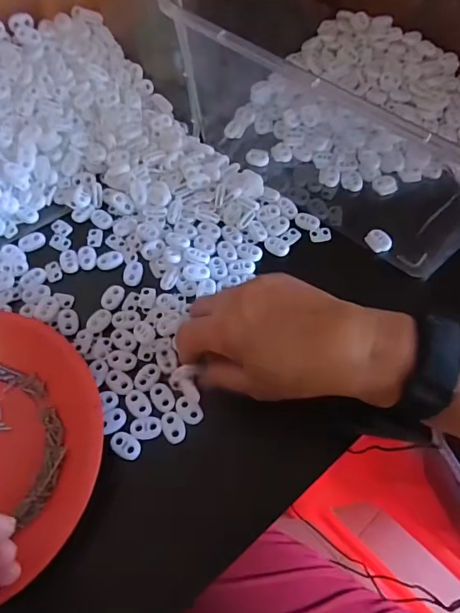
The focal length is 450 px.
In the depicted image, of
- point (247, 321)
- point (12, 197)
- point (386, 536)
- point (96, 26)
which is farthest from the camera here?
point (386, 536)

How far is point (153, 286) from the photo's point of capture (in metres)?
0.38

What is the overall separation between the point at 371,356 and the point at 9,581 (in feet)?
0.79

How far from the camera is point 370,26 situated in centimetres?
49.0

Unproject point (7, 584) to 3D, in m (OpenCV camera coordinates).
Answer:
(-0.125, 0.156, 0.252)

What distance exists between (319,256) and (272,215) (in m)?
0.06

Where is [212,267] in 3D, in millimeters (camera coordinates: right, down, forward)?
(-15, -33, 382)

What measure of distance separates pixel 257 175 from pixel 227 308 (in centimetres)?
18.5

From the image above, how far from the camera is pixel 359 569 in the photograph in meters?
0.77

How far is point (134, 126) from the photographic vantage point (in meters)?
0.42

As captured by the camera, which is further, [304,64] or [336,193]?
[304,64]

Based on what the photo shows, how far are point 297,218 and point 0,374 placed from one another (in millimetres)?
277

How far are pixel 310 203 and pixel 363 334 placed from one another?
0.19m

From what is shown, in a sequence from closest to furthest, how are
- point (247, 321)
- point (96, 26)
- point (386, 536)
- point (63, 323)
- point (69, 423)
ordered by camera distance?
point (247, 321)
point (69, 423)
point (63, 323)
point (96, 26)
point (386, 536)

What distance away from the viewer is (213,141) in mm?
446

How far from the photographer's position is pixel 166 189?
41.2 centimetres

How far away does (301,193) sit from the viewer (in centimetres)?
41.7

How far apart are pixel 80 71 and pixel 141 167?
0.368 ft

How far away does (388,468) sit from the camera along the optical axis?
0.57 metres

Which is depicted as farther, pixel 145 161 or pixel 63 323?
pixel 145 161

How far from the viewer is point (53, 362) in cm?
33.0

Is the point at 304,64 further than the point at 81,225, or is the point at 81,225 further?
the point at 304,64

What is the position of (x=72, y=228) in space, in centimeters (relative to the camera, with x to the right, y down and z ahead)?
(-14.3, -7.0, 40.8)
